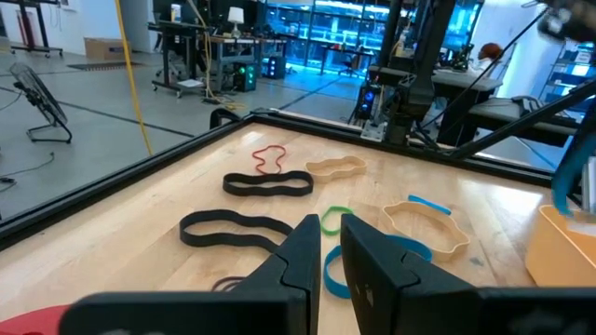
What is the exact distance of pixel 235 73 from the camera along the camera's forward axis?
4.770 m

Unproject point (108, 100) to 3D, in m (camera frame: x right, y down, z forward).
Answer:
(-2.246, -0.828, 3.498)

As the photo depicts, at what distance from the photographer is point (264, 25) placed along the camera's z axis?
4603 mm

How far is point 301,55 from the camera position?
4.777 m

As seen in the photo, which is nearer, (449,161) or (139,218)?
(139,218)

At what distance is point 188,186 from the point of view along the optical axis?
1.456 ft

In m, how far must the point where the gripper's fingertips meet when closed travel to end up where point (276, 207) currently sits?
0.322

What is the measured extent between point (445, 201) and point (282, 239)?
12.38 inches

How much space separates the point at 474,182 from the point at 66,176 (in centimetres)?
231.9

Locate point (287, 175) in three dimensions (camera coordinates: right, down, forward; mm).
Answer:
(-22, 8, 506)

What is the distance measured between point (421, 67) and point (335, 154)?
258 millimetres

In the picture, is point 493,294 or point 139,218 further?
point 139,218

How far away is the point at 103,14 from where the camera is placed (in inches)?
190.80

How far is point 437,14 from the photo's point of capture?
59.0cm

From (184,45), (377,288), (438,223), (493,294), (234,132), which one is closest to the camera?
(493,294)

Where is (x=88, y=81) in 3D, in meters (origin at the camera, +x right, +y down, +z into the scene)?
(-2.953, -1.248, 4.168)

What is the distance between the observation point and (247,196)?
44.0 cm

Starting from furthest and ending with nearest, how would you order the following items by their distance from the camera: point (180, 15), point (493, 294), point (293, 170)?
point (180, 15)
point (293, 170)
point (493, 294)

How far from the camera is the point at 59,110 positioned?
2.356 meters

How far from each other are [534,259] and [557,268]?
48mm

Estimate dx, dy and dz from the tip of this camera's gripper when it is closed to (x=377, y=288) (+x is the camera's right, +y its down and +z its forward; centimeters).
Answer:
(0.8, 0.8, -4.0)

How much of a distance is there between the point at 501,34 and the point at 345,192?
13.307 feet

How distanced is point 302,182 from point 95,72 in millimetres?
5567

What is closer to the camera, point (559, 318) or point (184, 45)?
point (559, 318)

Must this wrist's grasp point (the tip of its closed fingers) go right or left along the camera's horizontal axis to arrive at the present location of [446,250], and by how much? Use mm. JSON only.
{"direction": "right", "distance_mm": 178}

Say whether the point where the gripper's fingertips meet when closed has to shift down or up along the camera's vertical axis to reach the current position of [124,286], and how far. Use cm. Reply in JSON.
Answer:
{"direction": "down", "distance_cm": 8.5}

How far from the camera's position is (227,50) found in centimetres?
459.4
